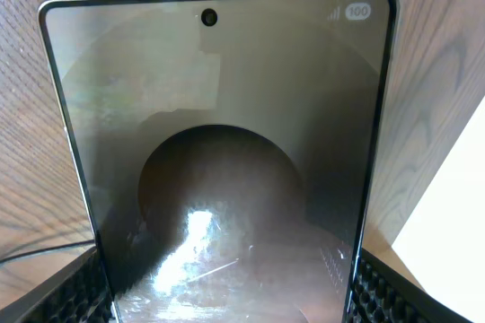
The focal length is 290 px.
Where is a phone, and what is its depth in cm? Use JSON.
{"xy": [221, 92], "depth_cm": 7.2}
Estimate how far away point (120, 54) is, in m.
0.07
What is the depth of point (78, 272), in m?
0.07
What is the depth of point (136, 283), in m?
0.10
